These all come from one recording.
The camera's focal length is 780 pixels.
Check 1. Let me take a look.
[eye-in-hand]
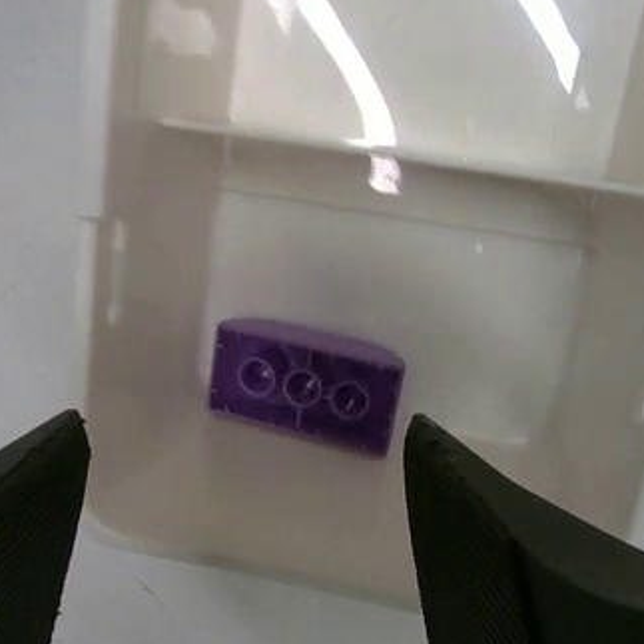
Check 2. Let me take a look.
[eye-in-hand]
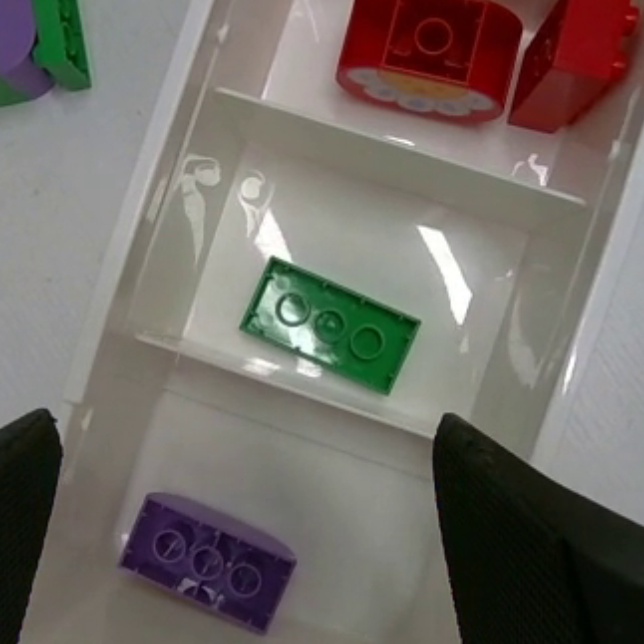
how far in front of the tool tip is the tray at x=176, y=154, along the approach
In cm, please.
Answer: 12.0
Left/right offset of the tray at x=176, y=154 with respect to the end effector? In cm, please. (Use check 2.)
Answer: left 2.6
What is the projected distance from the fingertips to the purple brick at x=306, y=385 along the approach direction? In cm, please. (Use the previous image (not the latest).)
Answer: 7.2
